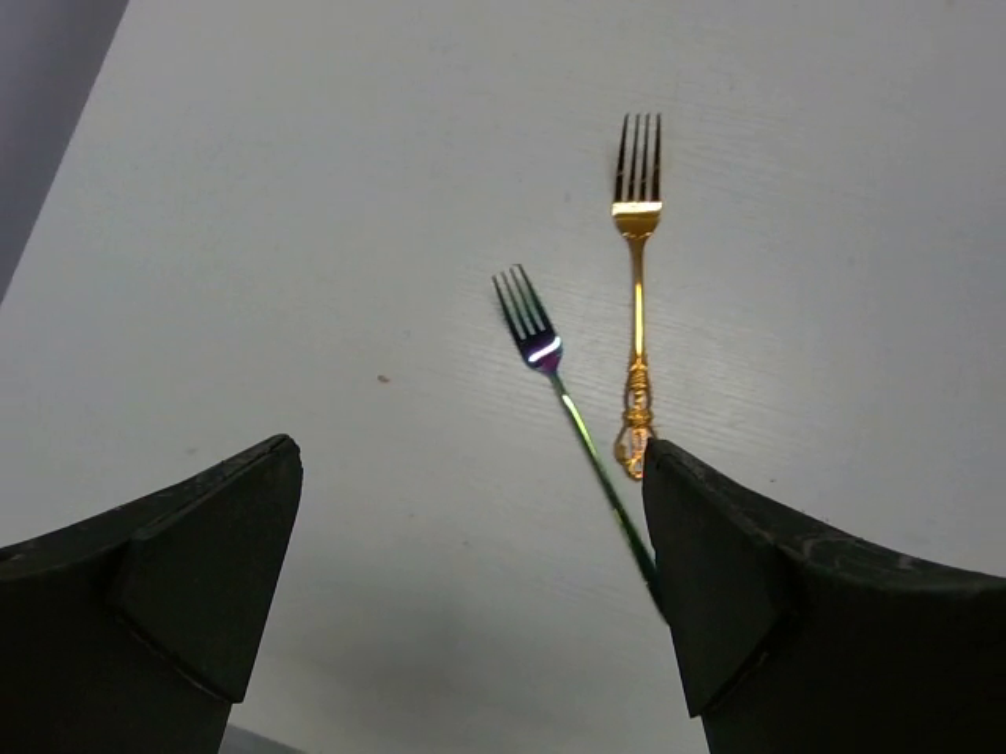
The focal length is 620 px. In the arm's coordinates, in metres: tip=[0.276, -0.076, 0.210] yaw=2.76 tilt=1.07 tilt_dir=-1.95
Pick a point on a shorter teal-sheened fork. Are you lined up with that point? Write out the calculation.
Shorter teal-sheened fork: at (539, 344)
Spot straight below the gripper: (490, 478)
Error right in the picture ≈ 0.028 m
Error up in the picture ≈ 0.075 m
Picture right, in the arm's axes = (cos(yaw), sin(yaw)) = (cos(2.76), sin(2.76)) = (-0.928, 0.372)
Picture up, in the arm's axes = (-sin(yaw), cos(yaw)) = (-0.372, -0.928)
Move = error right × picture right + error up × picture up = 0.028 × (-0.928, 0.372) + 0.075 × (-0.372, -0.928) = (-0.054, -0.059) m
New position = tip + move = (0.276, -0.076) + (-0.054, -0.059) = (0.222, -0.135) m
Distance to move = √((-0.054)² + (-0.059)²) = 0.080 m
Lined up (within 0.02 m)? 0.080 ≥ 0.02, so no
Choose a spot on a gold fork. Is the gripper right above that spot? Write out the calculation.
Gold fork: at (637, 204)
Spot straight below the gripper: (490, 478)
Error right in the picture ≈ 0.087 m
Error up in the picture ≈ 0.158 m
Picture right, in the arm's axes = (cos(yaw), sin(yaw)) = (cos(2.76), sin(2.76)) = (-0.928, 0.372)
Picture up, in the arm's axes = (-sin(yaw), cos(yaw)) = (-0.372, -0.928)
Move = error right × picture right + error up × picture up = 0.087 × (-0.928, 0.372) + 0.158 × (-0.372, -0.928) = (-0.140, -0.114) m
New position = tip + move = (0.276, -0.076) + (-0.140, -0.114) = (0.136, -0.190) m
Distance to move = √((-0.140)² + (-0.114)²) = 0.181 m
Lined up (within 0.02 m)? 0.181 ≥ 0.02, so no
